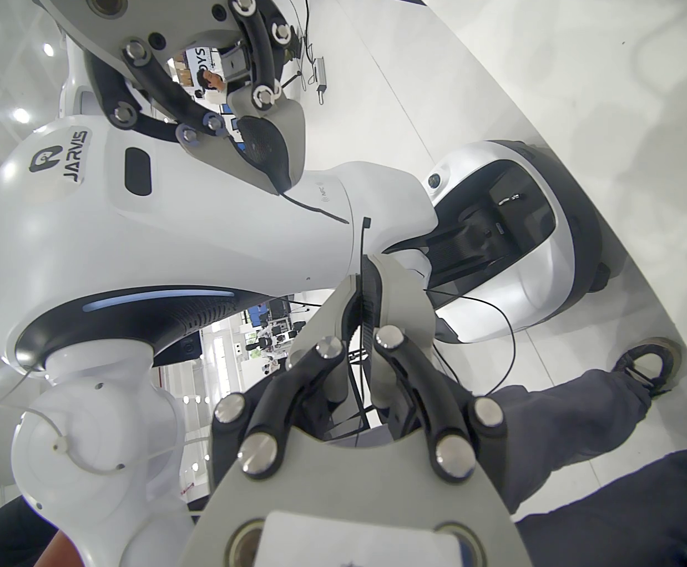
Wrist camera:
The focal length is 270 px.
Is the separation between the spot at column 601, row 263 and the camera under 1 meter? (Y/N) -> Y.
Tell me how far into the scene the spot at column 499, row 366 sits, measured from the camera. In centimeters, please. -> 114.5 centimeters.
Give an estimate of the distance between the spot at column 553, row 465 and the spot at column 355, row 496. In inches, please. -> 25.9 inches.
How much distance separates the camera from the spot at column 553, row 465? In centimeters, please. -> 48.1 centimeters.
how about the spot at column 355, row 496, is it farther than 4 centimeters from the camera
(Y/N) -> Y.
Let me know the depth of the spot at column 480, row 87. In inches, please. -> 40.3 inches.
